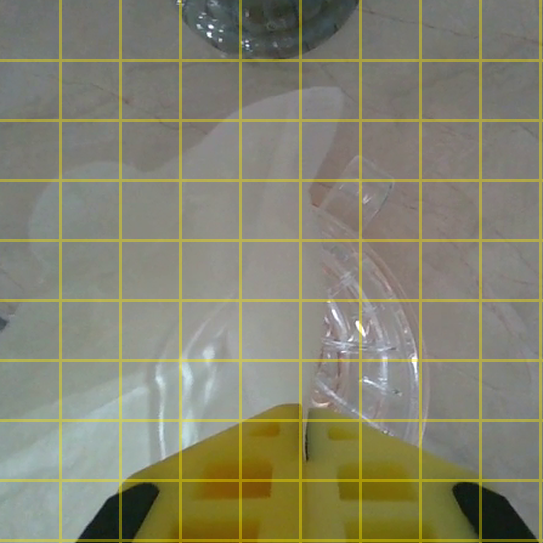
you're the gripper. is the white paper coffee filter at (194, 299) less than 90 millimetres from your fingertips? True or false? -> false
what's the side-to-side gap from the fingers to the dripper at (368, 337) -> 40 millimetres right
